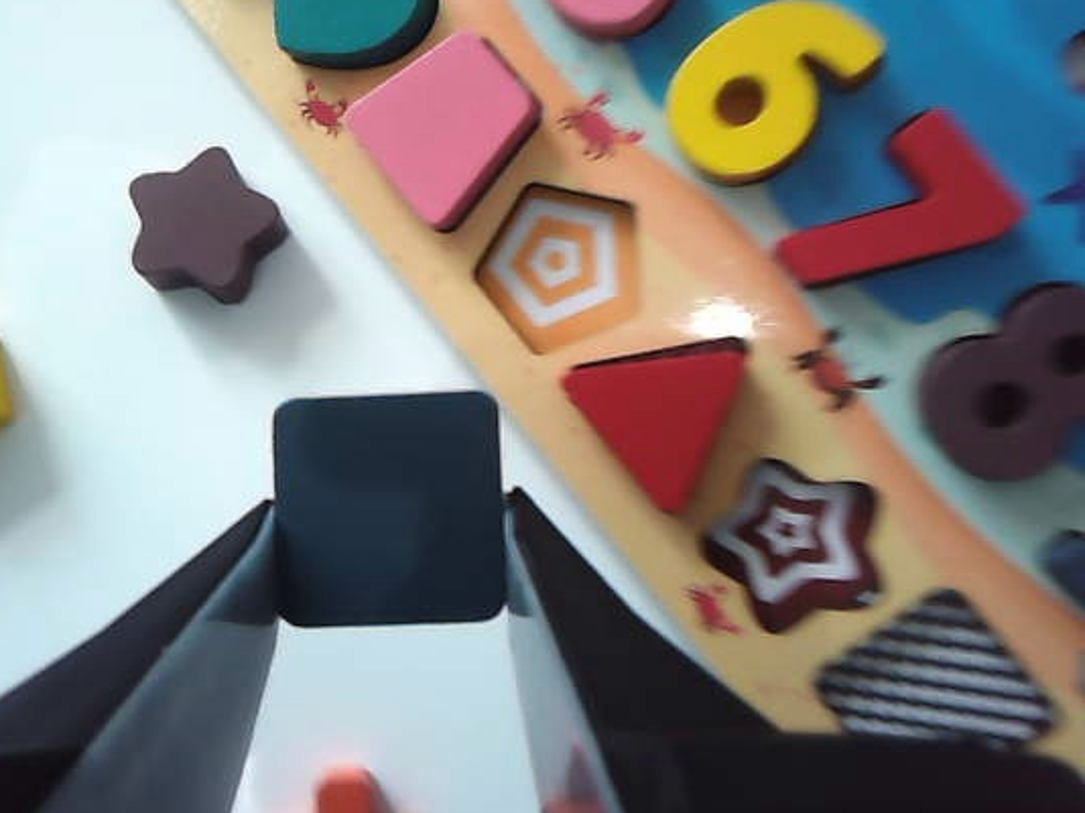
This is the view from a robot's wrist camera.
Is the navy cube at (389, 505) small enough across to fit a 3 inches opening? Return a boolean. True
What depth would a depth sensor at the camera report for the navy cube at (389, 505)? 5.0 inches.
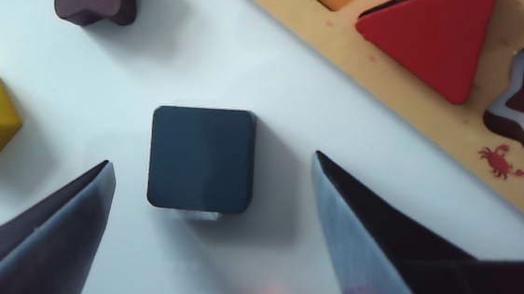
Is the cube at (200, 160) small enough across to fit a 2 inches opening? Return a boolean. True
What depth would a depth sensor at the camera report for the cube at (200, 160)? 5.2 inches.
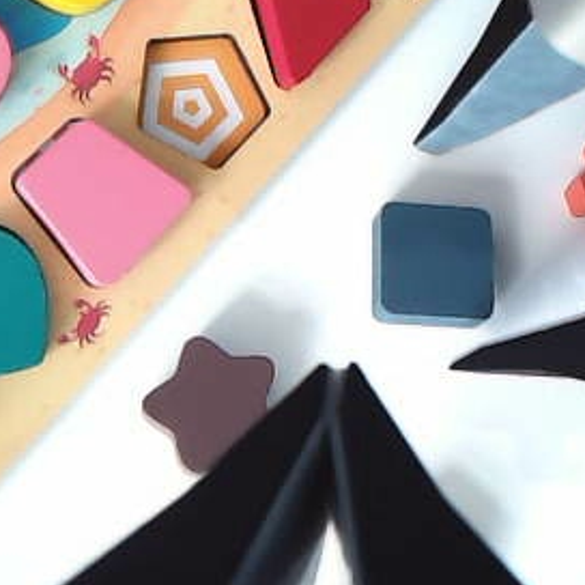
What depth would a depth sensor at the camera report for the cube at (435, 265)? 10.5 inches.
